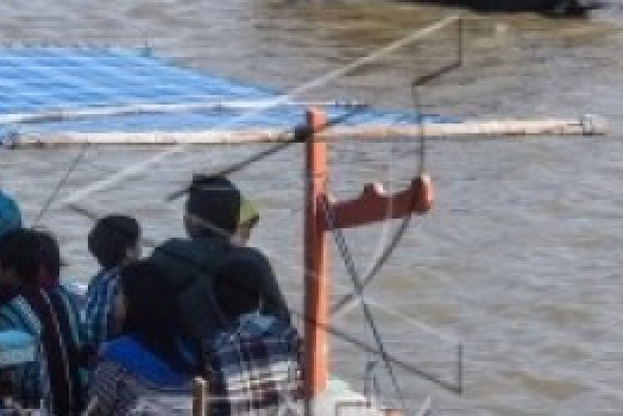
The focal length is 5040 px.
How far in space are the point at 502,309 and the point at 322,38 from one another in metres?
13.4

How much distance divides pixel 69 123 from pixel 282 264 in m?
7.68

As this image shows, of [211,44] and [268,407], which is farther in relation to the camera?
[211,44]

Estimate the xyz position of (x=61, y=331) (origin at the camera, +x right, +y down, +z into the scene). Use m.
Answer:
(-0.87, 0.43, 17.52)

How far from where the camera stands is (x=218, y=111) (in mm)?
16988

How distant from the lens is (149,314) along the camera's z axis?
16492mm

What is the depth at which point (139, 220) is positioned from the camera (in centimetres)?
2599

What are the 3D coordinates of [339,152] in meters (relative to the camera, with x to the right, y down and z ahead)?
(0.16, -0.32, 29.10)

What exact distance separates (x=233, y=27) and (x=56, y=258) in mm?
19402

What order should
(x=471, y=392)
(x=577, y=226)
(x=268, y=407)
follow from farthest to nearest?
(x=577, y=226)
(x=471, y=392)
(x=268, y=407)

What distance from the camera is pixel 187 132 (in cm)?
1552

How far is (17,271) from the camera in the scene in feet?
57.9

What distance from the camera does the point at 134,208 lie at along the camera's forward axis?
87.0ft

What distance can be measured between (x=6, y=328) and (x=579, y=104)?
1536 centimetres

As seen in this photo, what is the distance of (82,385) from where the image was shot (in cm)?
1763

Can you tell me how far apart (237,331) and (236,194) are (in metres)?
0.71

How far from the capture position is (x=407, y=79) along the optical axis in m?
33.8

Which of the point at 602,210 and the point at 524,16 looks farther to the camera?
the point at 524,16

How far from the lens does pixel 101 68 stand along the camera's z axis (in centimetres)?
1927

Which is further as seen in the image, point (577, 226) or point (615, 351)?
point (577, 226)

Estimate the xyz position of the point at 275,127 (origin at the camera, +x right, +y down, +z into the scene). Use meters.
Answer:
(-0.11, -0.25, 15.82)

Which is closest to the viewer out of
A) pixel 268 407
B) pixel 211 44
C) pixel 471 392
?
pixel 268 407

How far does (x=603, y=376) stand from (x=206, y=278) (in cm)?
564
